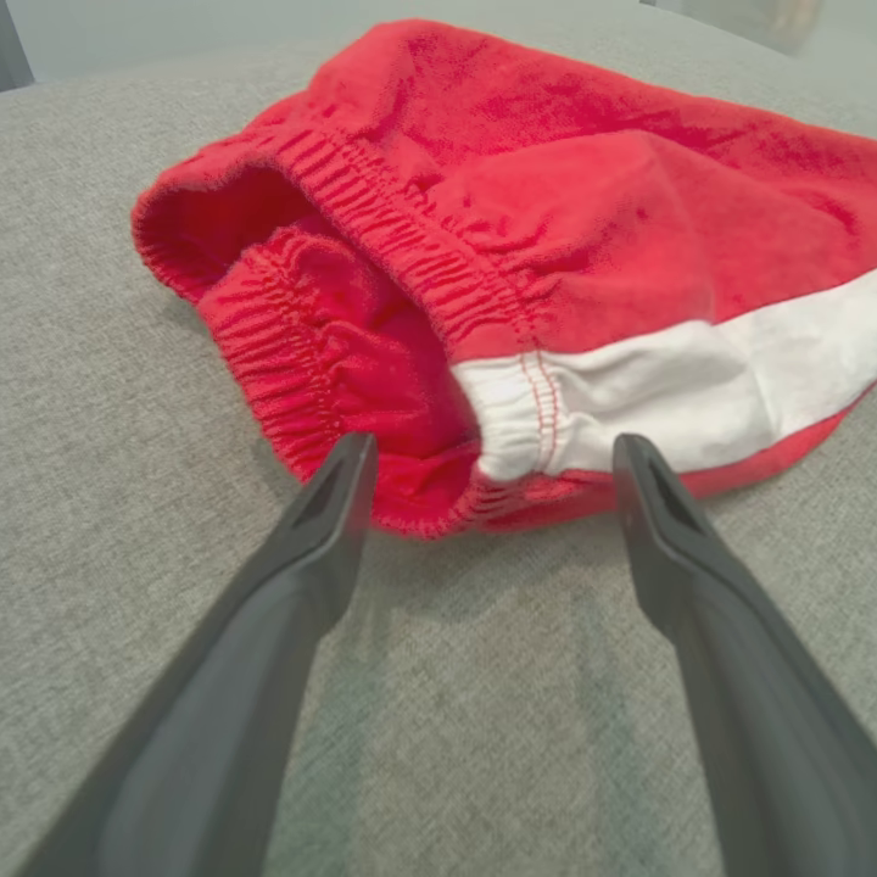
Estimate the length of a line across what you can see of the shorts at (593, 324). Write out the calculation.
Actual size ≈ 21.9 cm
Opposite edges: (138, 201), (863, 398)
Size in the image = √((863 - 138)² + (398 - 201)²) = 751 px
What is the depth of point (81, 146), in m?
0.229
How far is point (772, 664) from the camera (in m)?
0.065
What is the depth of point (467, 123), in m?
0.164
